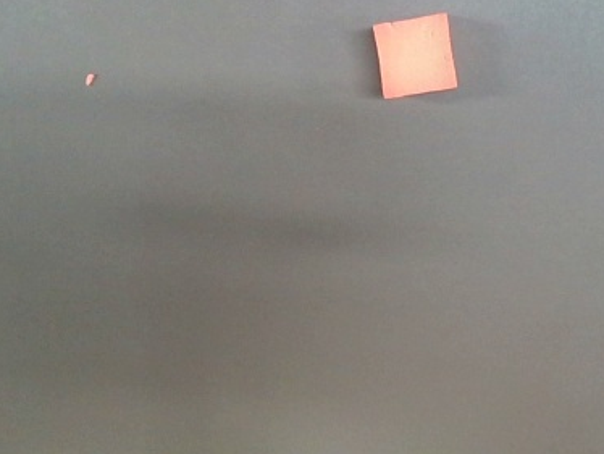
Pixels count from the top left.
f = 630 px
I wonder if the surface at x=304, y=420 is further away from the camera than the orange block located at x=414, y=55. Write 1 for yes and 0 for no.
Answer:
1
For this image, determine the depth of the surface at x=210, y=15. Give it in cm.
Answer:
58.2 centimetres
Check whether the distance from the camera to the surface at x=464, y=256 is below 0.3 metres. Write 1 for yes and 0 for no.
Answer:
0
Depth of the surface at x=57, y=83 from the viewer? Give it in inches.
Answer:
24.8 inches
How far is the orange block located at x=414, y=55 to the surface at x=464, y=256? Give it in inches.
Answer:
7.9 inches
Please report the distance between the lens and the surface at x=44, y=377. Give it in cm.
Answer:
74.8 centimetres
